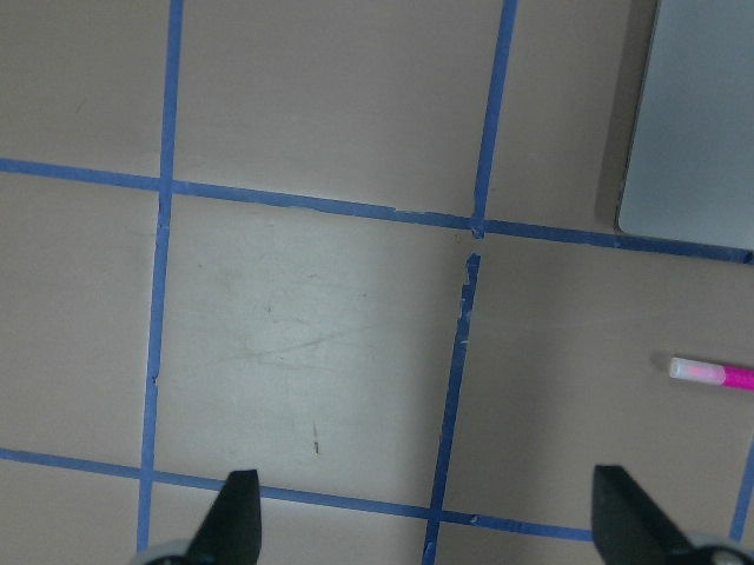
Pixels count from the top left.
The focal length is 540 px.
Distance from the fingertips to the magenta pen: 13 inches.
